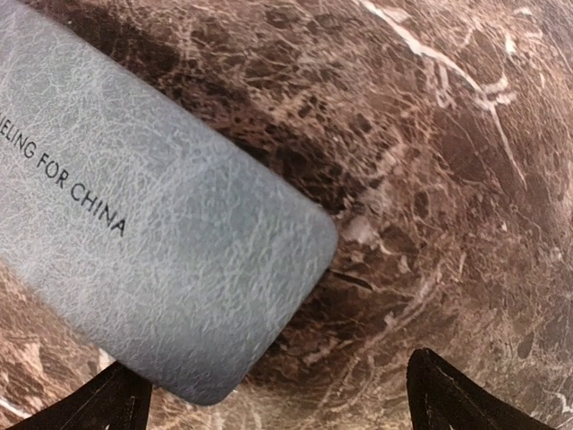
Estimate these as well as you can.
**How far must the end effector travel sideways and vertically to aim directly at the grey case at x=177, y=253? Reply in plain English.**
In the wrist camera view, aligning the jaws with the grey case at x=177, y=253 takes a move of 0.02 metres to the left and 0.05 metres up.

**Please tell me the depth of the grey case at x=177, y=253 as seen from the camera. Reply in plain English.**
The image puts the grey case at x=177, y=253 at a depth of 0.07 metres.

